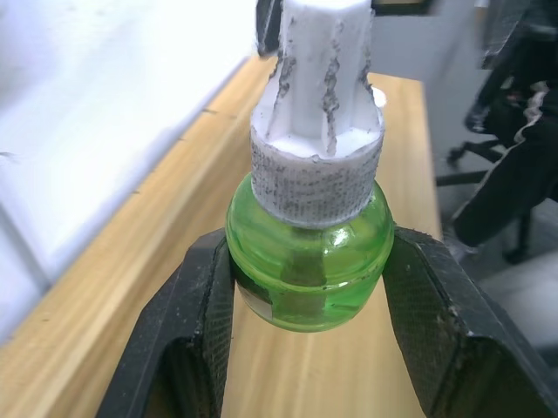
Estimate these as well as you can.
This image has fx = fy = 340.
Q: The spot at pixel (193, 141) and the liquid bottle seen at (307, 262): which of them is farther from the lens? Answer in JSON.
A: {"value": "spot at pixel (193, 141)"}
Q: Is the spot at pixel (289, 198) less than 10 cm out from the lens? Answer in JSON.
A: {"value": true}
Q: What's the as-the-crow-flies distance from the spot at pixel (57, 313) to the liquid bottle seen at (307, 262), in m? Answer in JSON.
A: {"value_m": 0.240}
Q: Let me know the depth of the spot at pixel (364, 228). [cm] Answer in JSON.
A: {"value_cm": 7.3}
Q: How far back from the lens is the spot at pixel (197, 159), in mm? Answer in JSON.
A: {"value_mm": 372}
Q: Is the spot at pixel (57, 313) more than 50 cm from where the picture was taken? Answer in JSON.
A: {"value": false}
